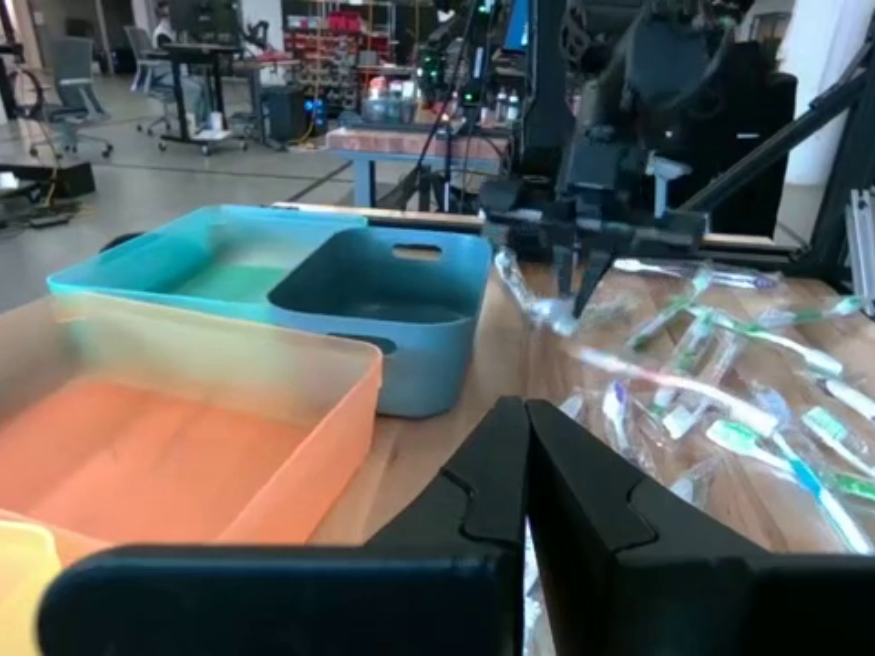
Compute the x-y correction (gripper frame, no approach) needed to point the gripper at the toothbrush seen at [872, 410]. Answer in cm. Right 29.1 cm, down 14.9 cm
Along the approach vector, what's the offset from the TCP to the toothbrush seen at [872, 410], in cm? 29.6 cm
